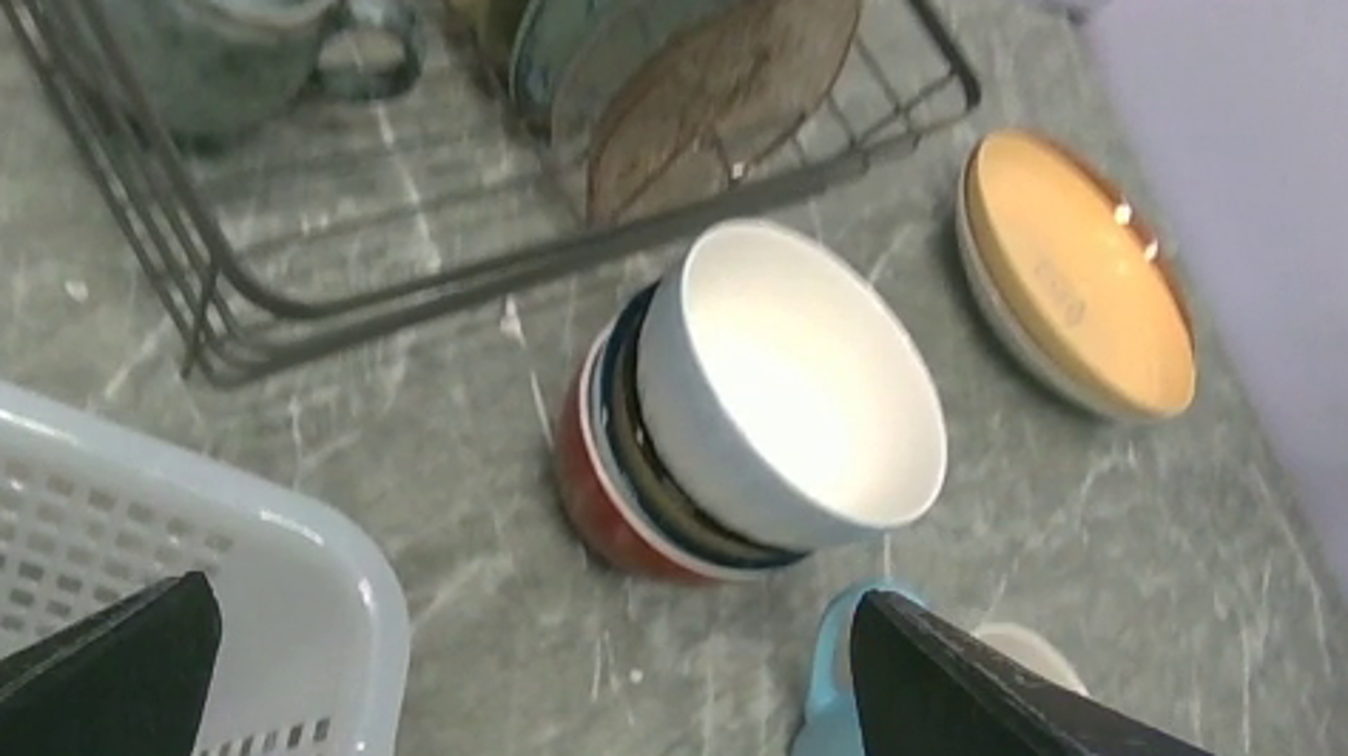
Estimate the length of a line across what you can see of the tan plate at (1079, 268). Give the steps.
Physical size ~ 20.1 cm
Opposite edges: (981, 146), (1187, 403)
Size in the image = sqrt((1187 - 981)**2 + (403 - 146)**2) = 329 px
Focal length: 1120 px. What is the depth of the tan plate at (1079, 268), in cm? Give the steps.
Depth = focal length * physical size / size in the image = 1120 * 20.1 / 329 = 68.4 cm
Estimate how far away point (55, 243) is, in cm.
39.9
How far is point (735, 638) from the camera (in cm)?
48.2
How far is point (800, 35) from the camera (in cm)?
49.3
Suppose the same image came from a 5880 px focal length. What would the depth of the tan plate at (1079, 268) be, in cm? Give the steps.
Depth = focal length * physical size / size in the image = 5880 * 20.1 / 329 = 359.2 cm
